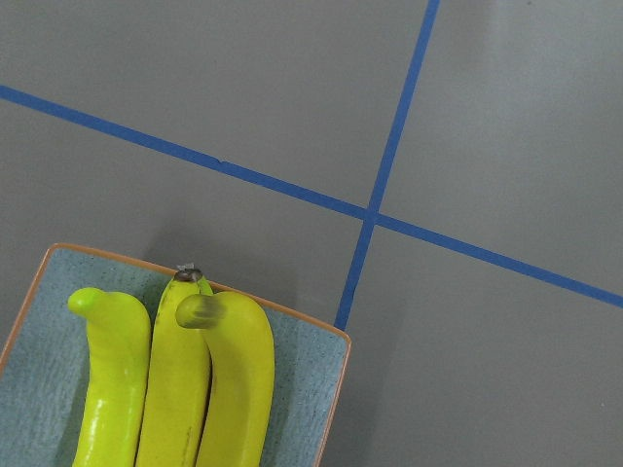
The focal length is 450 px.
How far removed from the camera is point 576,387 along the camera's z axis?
402 mm

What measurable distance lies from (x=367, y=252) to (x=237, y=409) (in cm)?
16.7

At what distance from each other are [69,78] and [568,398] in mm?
502

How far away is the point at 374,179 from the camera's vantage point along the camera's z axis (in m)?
0.390

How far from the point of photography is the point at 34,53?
0.357 meters

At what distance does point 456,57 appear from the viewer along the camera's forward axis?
41.3 cm

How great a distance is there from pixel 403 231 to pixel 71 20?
32.3cm

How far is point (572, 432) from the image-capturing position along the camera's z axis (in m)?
0.397

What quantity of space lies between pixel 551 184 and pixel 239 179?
0.284 m

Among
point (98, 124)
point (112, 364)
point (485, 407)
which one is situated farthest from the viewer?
point (485, 407)

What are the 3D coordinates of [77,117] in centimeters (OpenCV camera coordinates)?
(-18.5, -9.4, 35.7)

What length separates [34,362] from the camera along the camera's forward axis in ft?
0.937

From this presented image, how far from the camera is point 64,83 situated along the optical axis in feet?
1.175

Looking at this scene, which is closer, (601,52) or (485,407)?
(485,407)

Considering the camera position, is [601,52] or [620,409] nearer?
[620,409]

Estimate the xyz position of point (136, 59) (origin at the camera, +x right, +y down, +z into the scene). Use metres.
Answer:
(-0.143, -0.144, 0.369)

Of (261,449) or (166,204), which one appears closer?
(261,449)

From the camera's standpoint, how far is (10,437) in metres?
0.279

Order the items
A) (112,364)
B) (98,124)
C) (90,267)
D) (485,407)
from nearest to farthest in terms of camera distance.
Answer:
(112,364)
(90,267)
(98,124)
(485,407)

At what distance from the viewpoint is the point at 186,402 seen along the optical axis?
0.279 m

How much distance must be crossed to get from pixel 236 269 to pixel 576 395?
0.321 metres

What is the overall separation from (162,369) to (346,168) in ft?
0.706

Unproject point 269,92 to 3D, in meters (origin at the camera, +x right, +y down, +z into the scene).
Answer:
(-0.036, -0.121, 0.383)
